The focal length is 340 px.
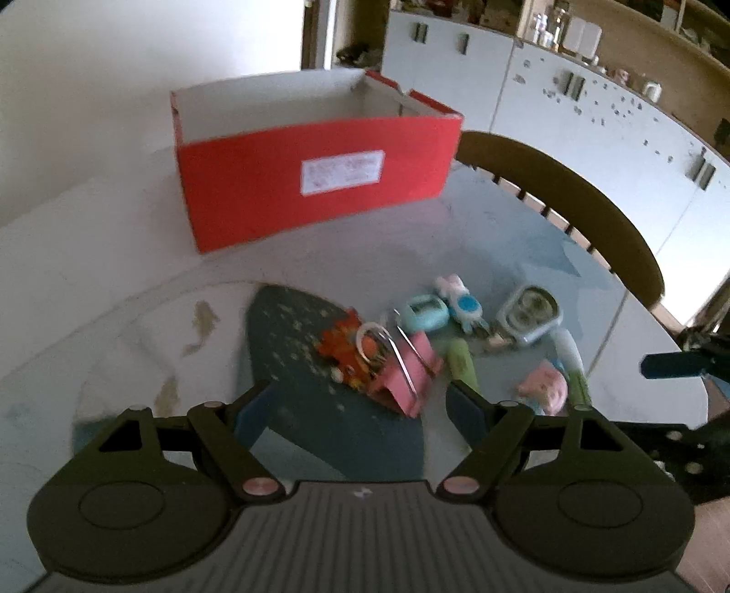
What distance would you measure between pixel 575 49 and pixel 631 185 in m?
0.894

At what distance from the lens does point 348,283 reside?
0.926 feet

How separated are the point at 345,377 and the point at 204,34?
3.768 ft

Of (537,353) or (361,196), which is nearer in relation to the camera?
(537,353)

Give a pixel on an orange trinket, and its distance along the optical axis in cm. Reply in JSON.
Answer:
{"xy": [342, 349], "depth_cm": 22.5}

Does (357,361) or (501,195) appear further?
(501,195)

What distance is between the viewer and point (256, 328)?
0.796 ft

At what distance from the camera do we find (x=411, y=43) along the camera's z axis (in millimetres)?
1815

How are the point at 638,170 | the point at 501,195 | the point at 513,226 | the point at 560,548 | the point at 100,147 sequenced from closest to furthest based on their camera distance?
the point at 560,548
the point at 513,226
the point at 501,195
the point at 100,147
the point at 638,170

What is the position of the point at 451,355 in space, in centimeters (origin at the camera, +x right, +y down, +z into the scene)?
(6.2, 3.6, 23.2)

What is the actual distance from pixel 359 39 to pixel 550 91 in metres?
1.886

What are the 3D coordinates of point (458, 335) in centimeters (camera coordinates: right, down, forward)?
(7.5, 2.5, 25.8)

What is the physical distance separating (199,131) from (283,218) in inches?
8.23

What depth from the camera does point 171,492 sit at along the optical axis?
0.051 metres

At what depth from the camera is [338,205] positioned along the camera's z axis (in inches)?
12.74

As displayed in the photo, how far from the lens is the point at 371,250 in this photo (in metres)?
0.311

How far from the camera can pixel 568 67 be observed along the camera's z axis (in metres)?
1.207

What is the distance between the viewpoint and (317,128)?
0.795 feet
